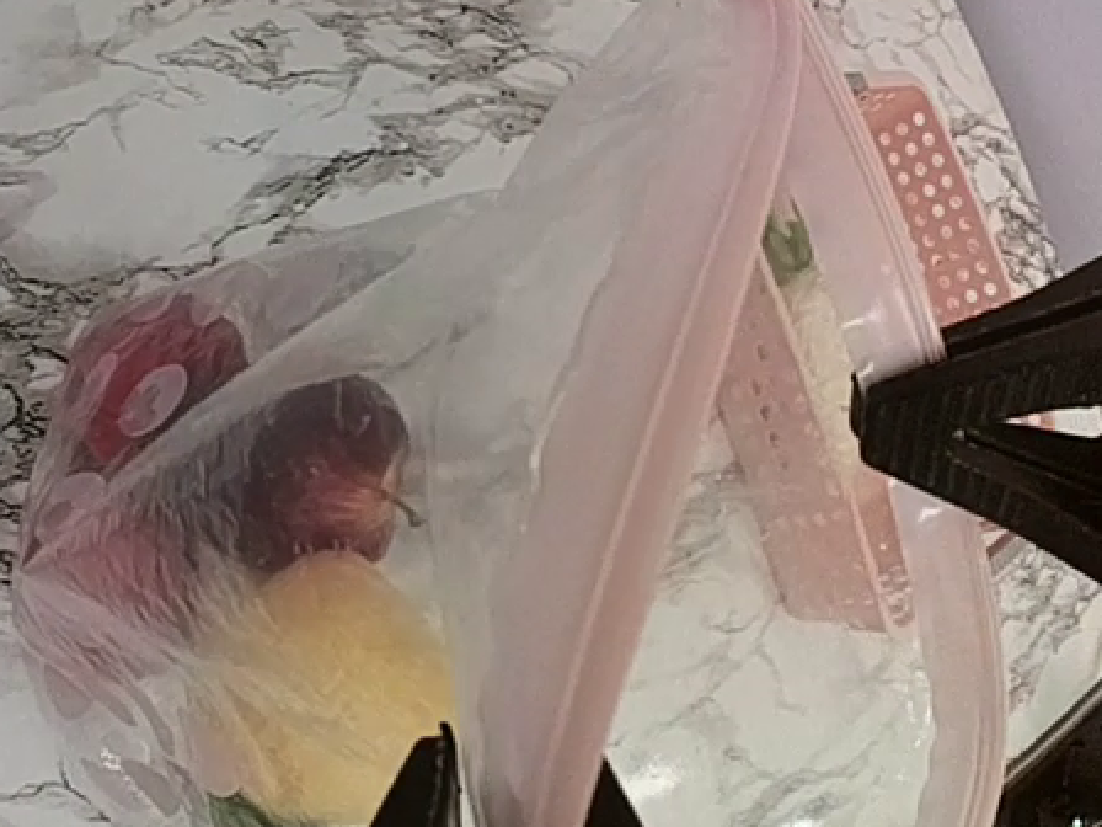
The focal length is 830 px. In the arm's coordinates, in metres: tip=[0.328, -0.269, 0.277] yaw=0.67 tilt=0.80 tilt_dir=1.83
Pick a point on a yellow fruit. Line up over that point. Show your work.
Yellow fruit: pixel (328, 680)
Going straight down, the gripper lands at: (337, 671)
Offset right in the picture ≈ -0.002 m
Offset up in the picture ≈ -0.003 m
Picture right, in the arm's axes = (cos(yaw), sin(yaw)) = (cos(0.67), sin(0.67)) = (0.784, 0.621)
Picture up, in the arm's axes = (-sin(yaw), cos(yaw)) = (-0.621, 0.784)
Move = offset right × picture right + offset up × picture up = -0.002 × (0.784, 0.621) + (-0.003) × (-0.621, 0.784) = (0.000, -0.004) m
Target = tip + move = (0.328, -0.269) + (0.000, -0.004) = (0.328, -0.273) m
Distance to move = √(0.000² + (-0.004)²) = 0.004 m
Lined up already (within 0.02 m)? 0.004 < 0.02, so yes
